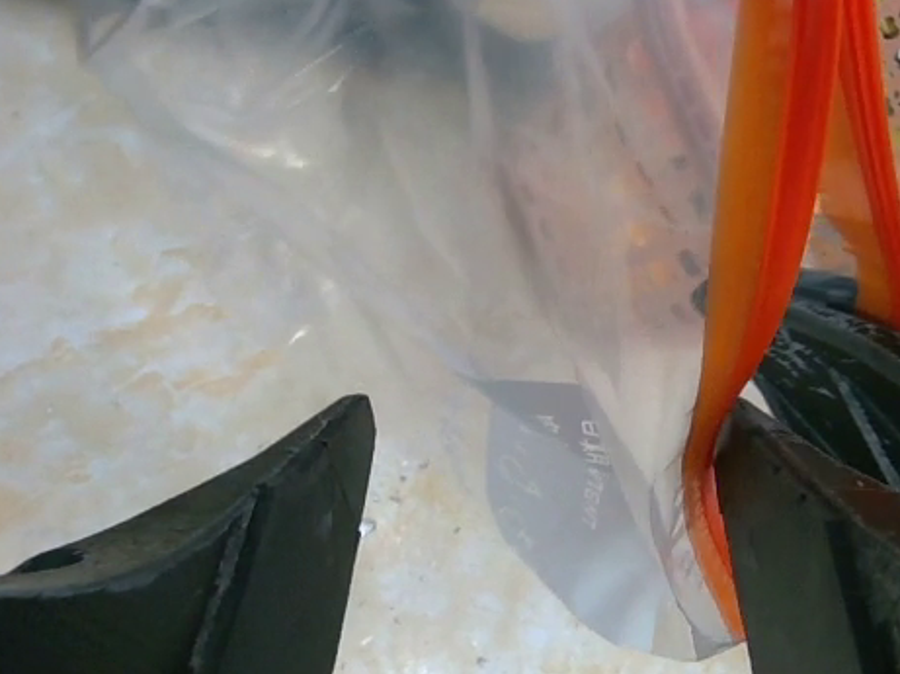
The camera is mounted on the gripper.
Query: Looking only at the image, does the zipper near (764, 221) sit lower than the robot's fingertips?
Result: No.
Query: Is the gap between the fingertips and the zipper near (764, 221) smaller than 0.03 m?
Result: No.
